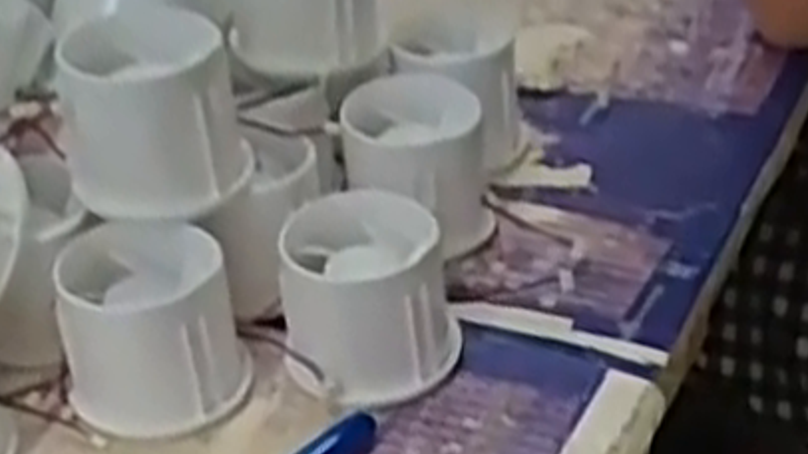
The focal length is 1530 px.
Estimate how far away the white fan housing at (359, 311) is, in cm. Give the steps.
Edge pixels: (370, 189), (370, 407)
Real size ≈ 7.2 cm
Size in pixels = 407 - 189 = 218 px
Depth = focal length * real size / size in pixels = 1530 * 7.2 / 218 = 50.5 cm
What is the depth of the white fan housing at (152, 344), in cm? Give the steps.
Edge pixels: (149, 222), (149, 440)
Real size ≈ 7.0 cm
Size in pixels = 440 - 222 = 218 px
Depth = focal length * real size / size in pixels = 1530 * 7.0 / 218 = 49.1 cm
